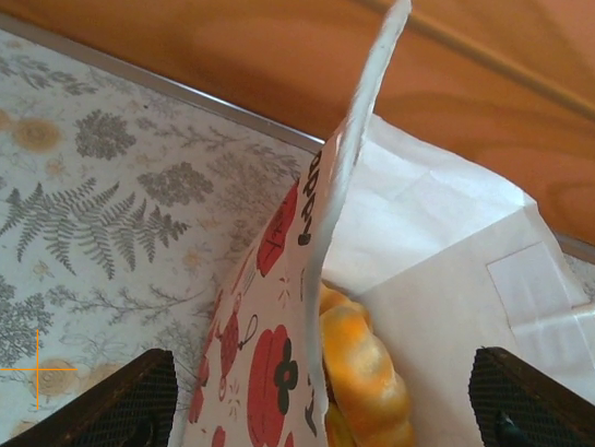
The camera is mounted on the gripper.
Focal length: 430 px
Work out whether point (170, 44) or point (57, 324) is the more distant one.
point (170, 44)

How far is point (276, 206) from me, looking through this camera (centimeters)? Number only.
48.0

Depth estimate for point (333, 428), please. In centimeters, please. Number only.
25.5

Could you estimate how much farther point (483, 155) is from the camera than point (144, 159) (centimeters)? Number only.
12.1

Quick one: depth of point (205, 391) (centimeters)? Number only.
29.4

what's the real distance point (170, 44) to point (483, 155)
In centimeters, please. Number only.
42.3

